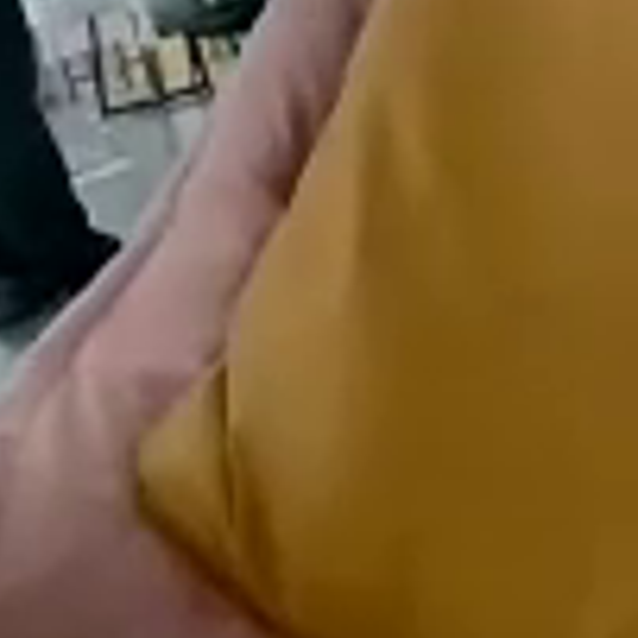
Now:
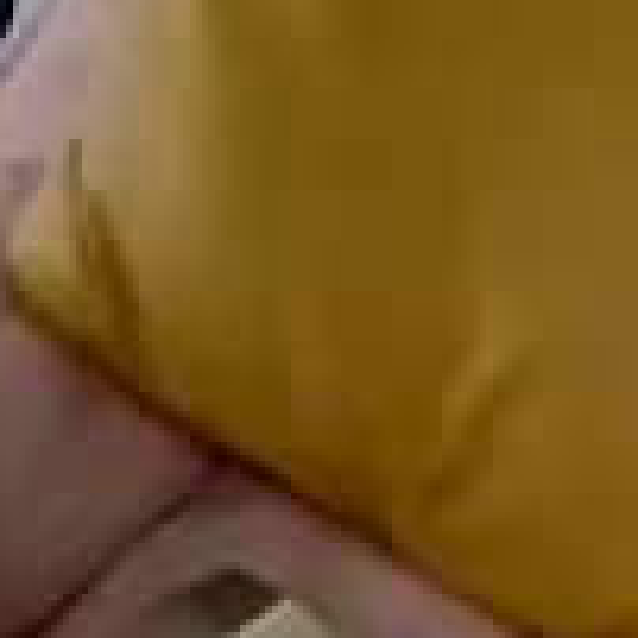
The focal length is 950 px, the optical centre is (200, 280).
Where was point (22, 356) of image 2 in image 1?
[150, 566]
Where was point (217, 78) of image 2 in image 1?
[367, 341]
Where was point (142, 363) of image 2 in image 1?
[271, 588]
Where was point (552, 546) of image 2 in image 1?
out of view
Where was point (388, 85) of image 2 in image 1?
[527, 365]
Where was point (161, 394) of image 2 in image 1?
[286, 617]
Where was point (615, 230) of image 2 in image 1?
out of view
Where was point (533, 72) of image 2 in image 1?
out of view
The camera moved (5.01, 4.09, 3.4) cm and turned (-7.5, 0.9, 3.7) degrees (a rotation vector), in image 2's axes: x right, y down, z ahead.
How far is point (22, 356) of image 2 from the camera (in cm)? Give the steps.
Same point in image 1: (150, 566)
Lens distortion: small
Without the rotation = (150, 566) rotated by (7.5, -0.9, -3.7) degrees = (151, 438)
Shift in x = 151 - 22 = 129 px
Pixels from centre = 151 - 200 = -49 px
Depth = (focal length · move right - pixels from centre · move ahead) / shift = (950 · 5.01 - (-49) · 3.4) / 129 = (4759.5 - (-166.6)) / 129 = 4926.1 / 129 = 38.2 cm
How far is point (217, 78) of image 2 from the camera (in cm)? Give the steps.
Same point in image 1: (367, 341)
Lens distortion: small
Without the rotation = (367, 341) rotated by (7.5, -0.9, -3.7) degrees = (351, 206)
Shift in x = 351 - 217 = 134 px
Pixels from centre = 351 - 200 = 151 px
Depth = (focal length · move right - pixels from centre · move ahead) / shift = (950 · 5.01 - 151 · 3.4) / 134 = (4759.5 - 513.4) / 134 = 4246.1 / 134 = 31.7 cm
